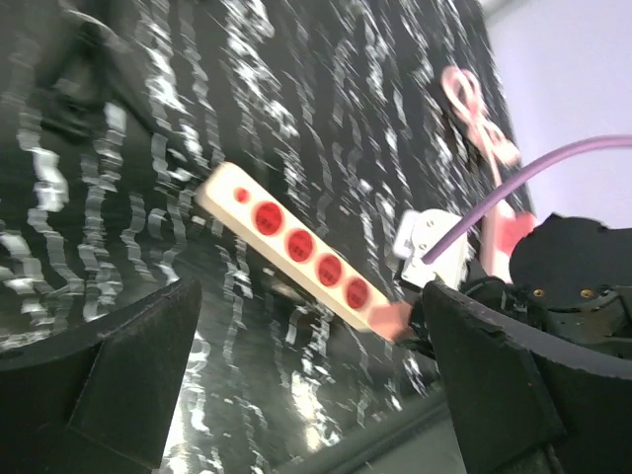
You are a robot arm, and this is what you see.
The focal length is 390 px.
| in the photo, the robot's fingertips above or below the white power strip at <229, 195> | below |
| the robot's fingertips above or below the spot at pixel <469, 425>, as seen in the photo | above |
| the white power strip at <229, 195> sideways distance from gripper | left: 0.084 meters |
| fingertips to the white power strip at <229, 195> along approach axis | 0.191 meters |
